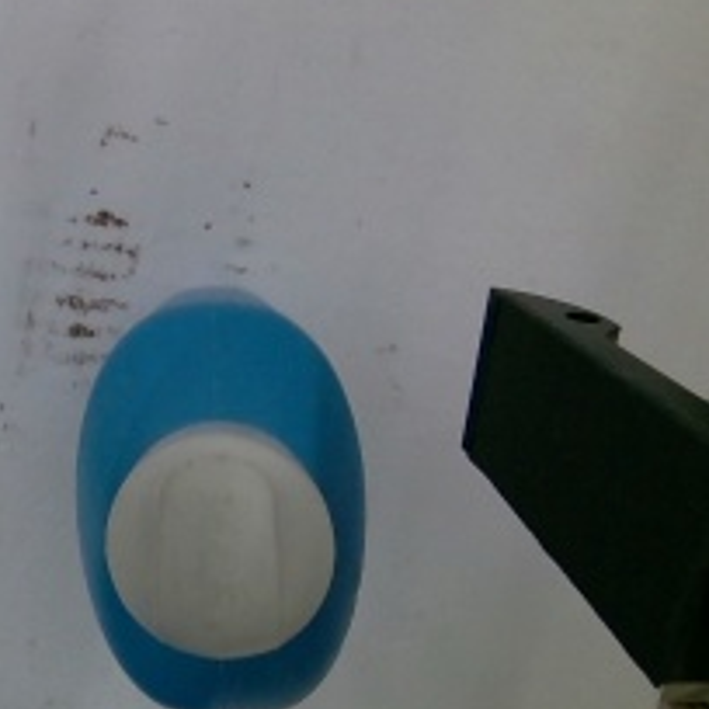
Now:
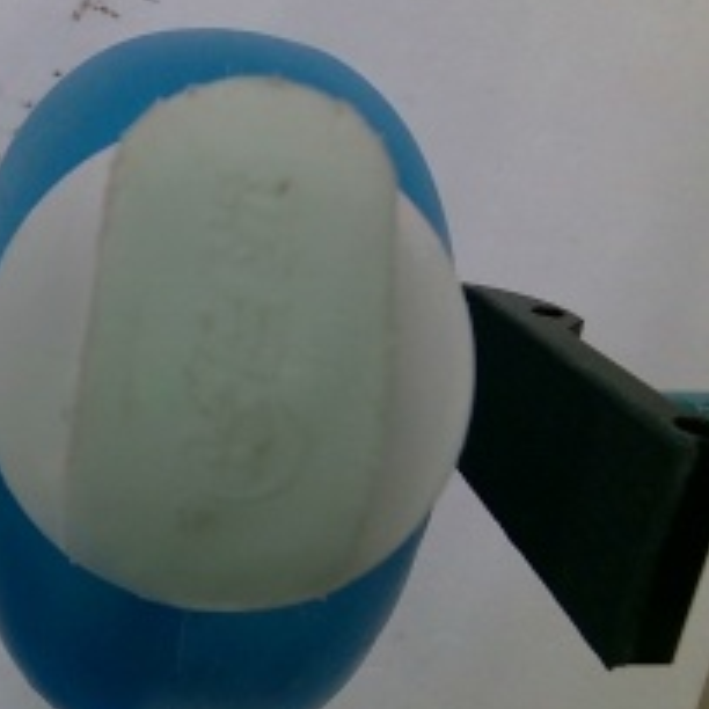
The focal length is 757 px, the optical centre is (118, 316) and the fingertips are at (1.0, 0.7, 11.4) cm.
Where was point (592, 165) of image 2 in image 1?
[540, 217]
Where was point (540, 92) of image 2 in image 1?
[491, 162]
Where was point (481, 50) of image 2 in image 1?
[439, 134]
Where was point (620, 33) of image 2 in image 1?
[553, 105]
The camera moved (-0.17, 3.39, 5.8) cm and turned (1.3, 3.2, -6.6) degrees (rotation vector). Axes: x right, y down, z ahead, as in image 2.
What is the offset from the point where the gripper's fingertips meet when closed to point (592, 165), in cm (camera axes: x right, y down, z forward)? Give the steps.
Match in image 1: (540, 217)
Lens distortion: small
Without the rotation = (540, 217) rotated by (-1.3, -3.2, 6.6) degrees = (493, 282)
Shift in y = 282 - 165 = 117 px
Pixels from centre = 282 - 316 = -34 px
Depth = (focal length * move down - pixels from centre * move ahead) / shift = (757 * 3.39 - (-34) * 5.8) / 117 = (2566.23 - (-197.2)) / 117 = 2763.43 / 117 = 23.6 cm
Right of the camera ≈ 14.9 cm
Down from the camera ≈ -4.8 cm
From the fingertips = (right, down, depth) - fingertips = (14.9, -4.8, 23.6) - (1.0, 0.7, 11.4) = (13.9, -5.5, 12.2) cm
Would the fingertips close on that exact spot? no
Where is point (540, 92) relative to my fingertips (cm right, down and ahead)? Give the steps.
Match in image 1: (491, 162)
Lens distortion: small
Without the rotation = (491, 162) rotated by (-1.3, -3.2, 6.6) degrees = (452, 224)
Shift in y = 224 - 92 = 132 px
Pixels from centre = 224 - 316 = -92 px
Depth = (focal length * move down - pixels from centre * move ahead) / shift = (757 * 3.39 - (-92) * 5.8) / 132 = (2566.23 - (-533.6)) / 132 = 3099.83 / 132 = 23.5 cm
Right of the camera = (x - centre x) * depth / focal length = (540 - 118) * 23.5 / 757 = 13.1 cm
Down from the camera = (y - centre y) * depth / focal length = (92 - 316) * 23.5 / 757 = -7.0 cm
From the fingertips = (right, down, depth) - fingertips = (13.1, -7.0, 23.5) - (1.0, 0.7, 11.4) = (12.1, -7.7, 12.1) cm
Would the fingertips close on that exact spot? no
